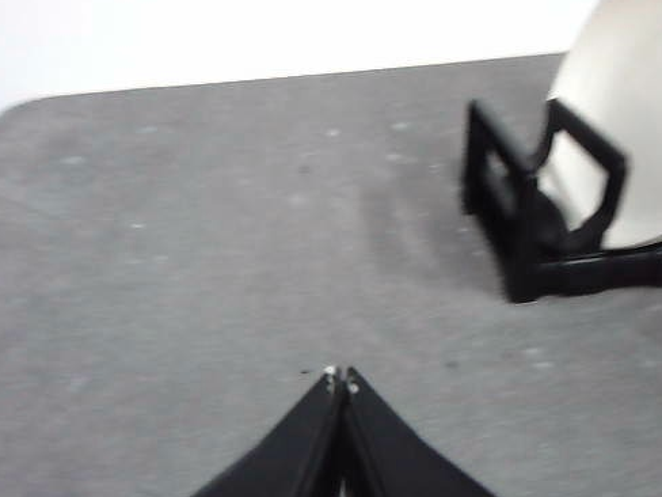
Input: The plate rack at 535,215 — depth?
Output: Close to 31.8 centimetres.
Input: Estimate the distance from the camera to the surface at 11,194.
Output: Somewhere near 51.4 centimetres.
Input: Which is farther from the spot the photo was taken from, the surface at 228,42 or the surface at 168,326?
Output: The surface at 228,42 is further away.
